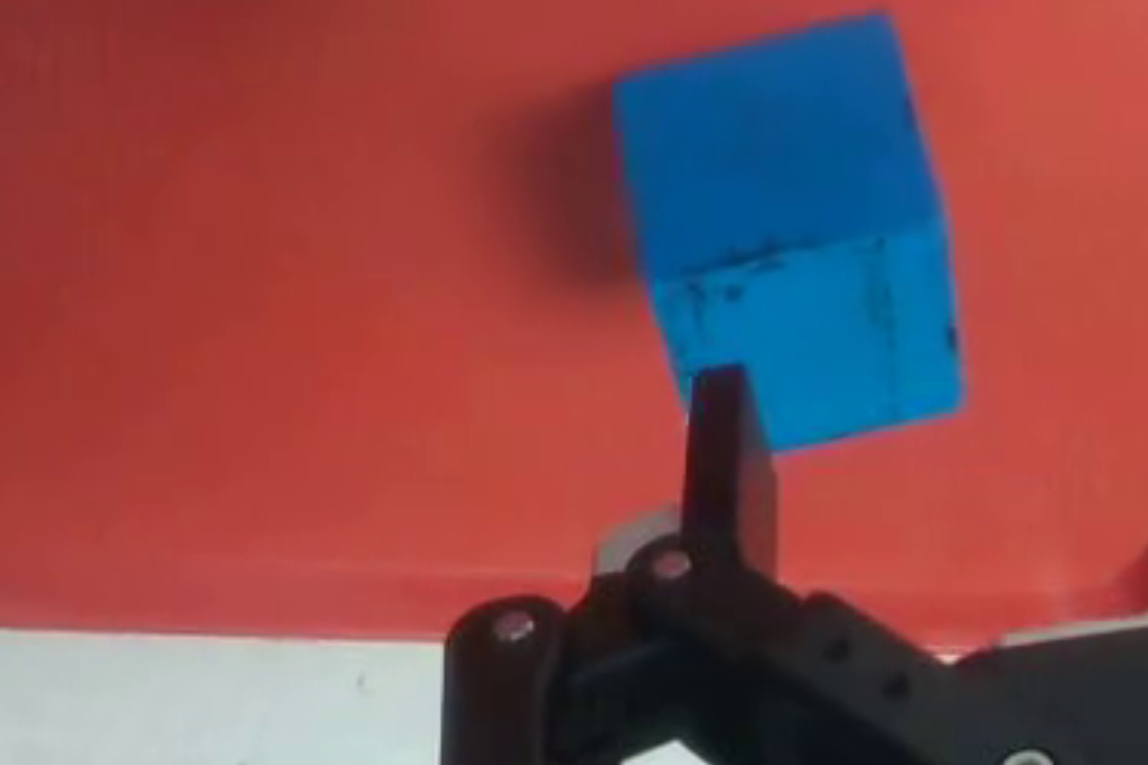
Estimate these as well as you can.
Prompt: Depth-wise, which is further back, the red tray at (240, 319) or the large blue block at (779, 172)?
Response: The red tray, it's more distant.

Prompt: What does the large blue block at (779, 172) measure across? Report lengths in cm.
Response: 4.6cm, roughly.

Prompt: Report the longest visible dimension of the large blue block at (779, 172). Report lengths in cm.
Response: I'd put the large blue block at (779, 172) at 6.6cm.

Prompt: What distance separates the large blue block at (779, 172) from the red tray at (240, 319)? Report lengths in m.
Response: I get 0.118m.

